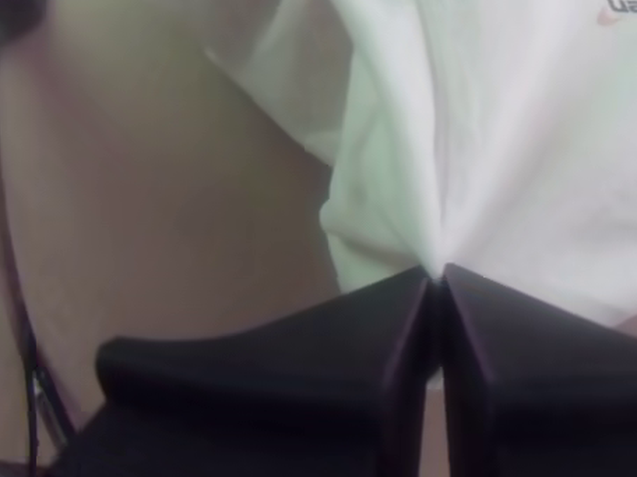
- What's the distance to the spot at (90, 64) from the camera position in centimetres? Roughly is fine. Format: JSON
- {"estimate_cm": 21}
- So how far away from us is the spot at (282, 304) in this picture in centimetres? Roughly is fine. Format: JSON
- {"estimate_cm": 20}
- Please compute the straight-line distance between the spot at (243, 233) and the spot at (62, 262). (Unit: centimetres) Roughly is fine. Format: JSON
- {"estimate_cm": 10}
- Guess how far the spot at (243, 233) is from the lens. (Unit: centimetres) Roughly is fine. Format: JSON
- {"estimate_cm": 20}
- Range to the spot at (71, 392) in centimetres? Roughly is fine. Format: JSON
- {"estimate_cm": 22}
- The spot at (127, 262) — depth in centimetres? Roughly is fine. Format: JSON
- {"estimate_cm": 21}
